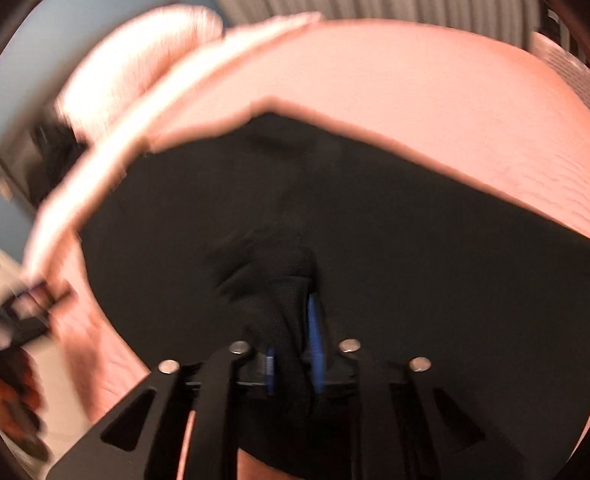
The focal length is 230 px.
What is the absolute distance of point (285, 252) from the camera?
146 millimetres

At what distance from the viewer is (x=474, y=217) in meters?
0.130

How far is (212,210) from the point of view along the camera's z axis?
19.5 cm

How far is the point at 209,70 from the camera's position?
1.565 feet

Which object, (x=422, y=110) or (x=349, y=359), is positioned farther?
(x=422, y=110)

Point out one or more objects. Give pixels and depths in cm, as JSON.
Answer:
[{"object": "pants", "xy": [406, 261], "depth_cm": 12.9}]

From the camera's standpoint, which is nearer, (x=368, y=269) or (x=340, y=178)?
(x=368, y=269)

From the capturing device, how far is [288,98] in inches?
11.33

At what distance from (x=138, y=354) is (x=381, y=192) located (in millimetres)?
229

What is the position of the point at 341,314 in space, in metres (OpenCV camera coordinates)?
(0.025, 0.040, 0.120)

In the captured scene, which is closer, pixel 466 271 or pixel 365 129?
pixel 466 271

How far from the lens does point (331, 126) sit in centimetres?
22.3

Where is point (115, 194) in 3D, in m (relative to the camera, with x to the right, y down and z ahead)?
(-0.284, -0.074, 0.286)

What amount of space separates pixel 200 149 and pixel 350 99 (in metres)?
0.197

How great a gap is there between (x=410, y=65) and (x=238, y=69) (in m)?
0.424

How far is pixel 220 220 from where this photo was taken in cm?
18.5

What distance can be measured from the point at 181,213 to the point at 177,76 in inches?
26.30

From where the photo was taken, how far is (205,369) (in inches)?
2.60
